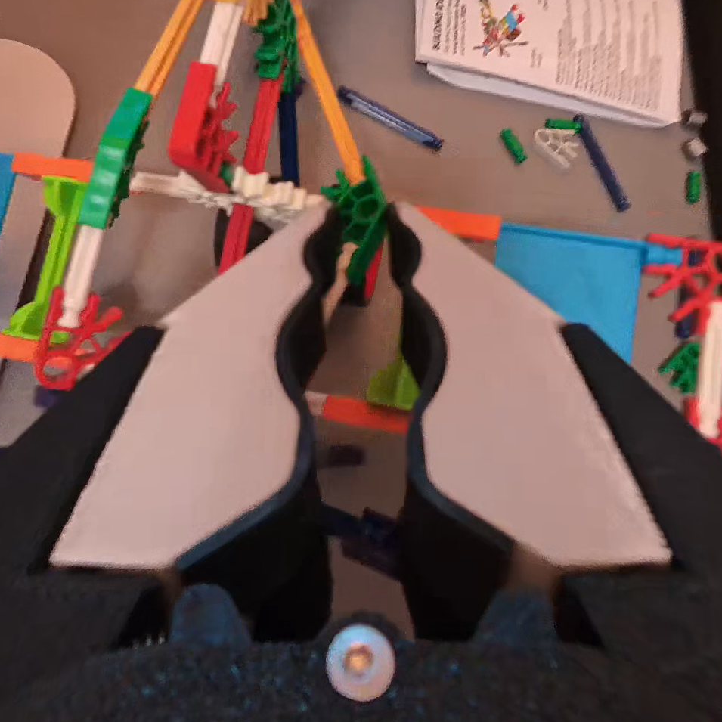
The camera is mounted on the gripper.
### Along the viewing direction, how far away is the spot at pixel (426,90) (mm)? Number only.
283

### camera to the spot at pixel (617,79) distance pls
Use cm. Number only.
29.5

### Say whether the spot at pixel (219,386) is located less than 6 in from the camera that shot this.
Yes.

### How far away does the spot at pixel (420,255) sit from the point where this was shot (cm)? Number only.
11.2

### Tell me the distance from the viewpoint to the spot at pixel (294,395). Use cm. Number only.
8.8

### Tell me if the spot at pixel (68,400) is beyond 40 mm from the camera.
Yes.

